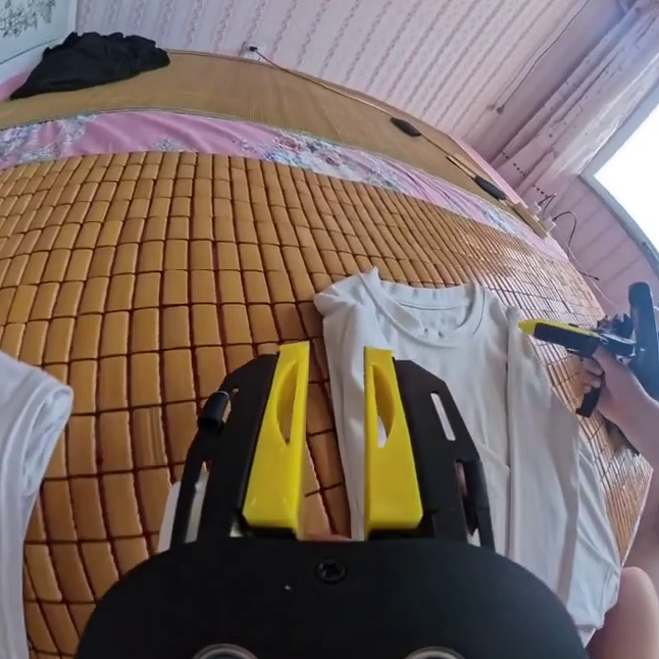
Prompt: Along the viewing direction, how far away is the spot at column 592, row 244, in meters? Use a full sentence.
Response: From the viewpoint of this photo, the spot at column 592, row 244 is 1.256 meters away.

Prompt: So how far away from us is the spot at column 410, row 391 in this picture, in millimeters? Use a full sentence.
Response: From the viewpoint of this photo, the spot at column 410, row 391 is 93 millimeters away.

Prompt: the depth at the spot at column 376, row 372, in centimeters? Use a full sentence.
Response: Along the camera's viewing axis, the spot at column 376, row 372 is 10.5 centimeters out.

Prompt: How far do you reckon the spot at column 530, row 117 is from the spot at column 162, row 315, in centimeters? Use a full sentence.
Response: As the crow flies, the spot at column 530, row 117 to the spot at column 162, row 315 is 233.0 centimeters.

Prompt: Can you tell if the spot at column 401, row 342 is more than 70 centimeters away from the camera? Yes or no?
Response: no

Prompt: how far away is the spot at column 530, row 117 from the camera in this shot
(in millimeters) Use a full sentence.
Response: The distance from the camera to the spot at column 530, row 117 is 1326 millimeters.

